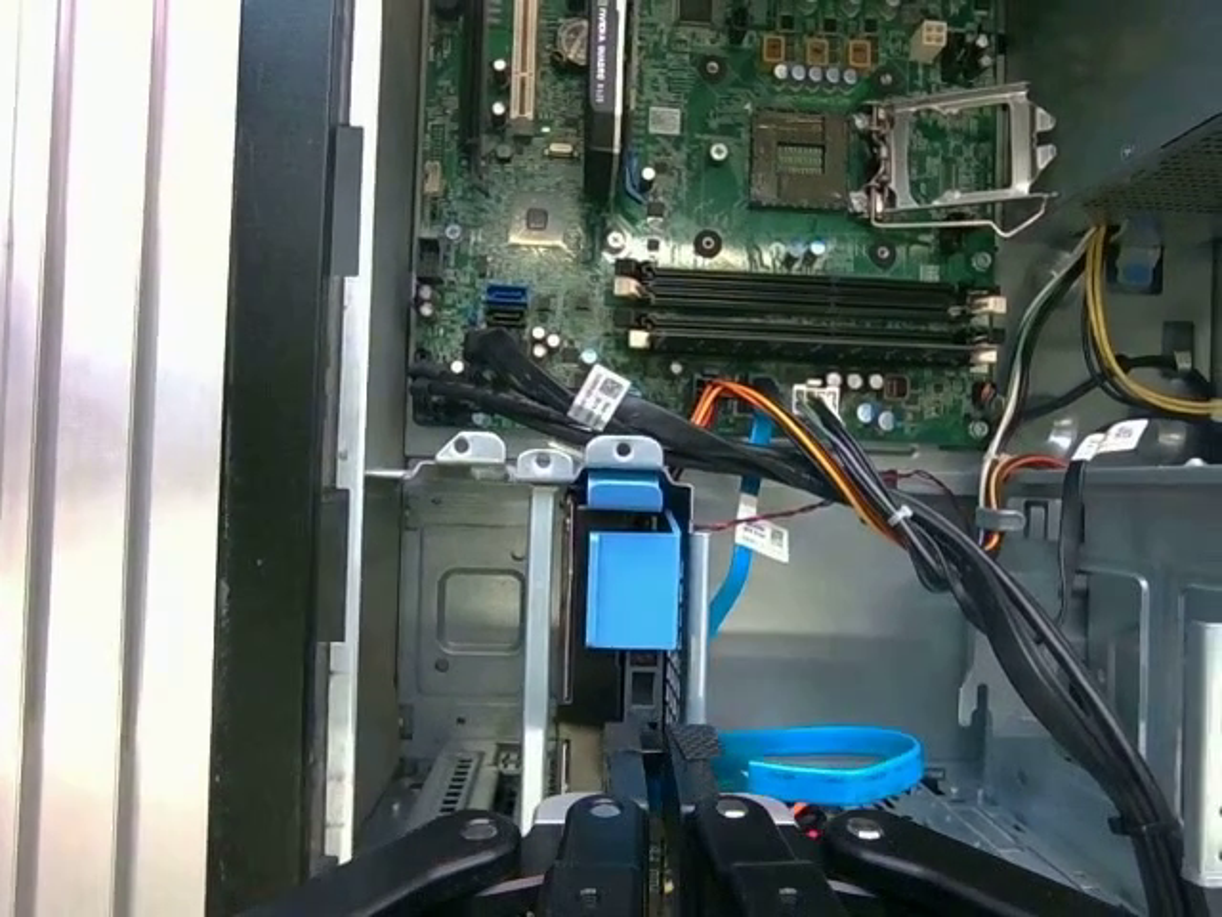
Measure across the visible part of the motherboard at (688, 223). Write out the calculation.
Physical size ≈ 21.6 cm
Opposite edges: (421, 223), (938, 223)
Size in the image = 938 - 421 = 517 px
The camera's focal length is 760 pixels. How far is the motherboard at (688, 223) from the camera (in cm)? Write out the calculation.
Distance = focal length × physical size / size in the image = 760 × 21.6 / 517 = 31.8 cm
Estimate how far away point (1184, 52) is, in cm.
23.5
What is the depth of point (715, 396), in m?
0.282
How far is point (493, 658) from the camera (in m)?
0.322
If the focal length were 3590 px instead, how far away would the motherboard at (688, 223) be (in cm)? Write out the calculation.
Distance = focal length × physical size / size in the image = 3590 × 21.6 / 517 = 150.0 cm
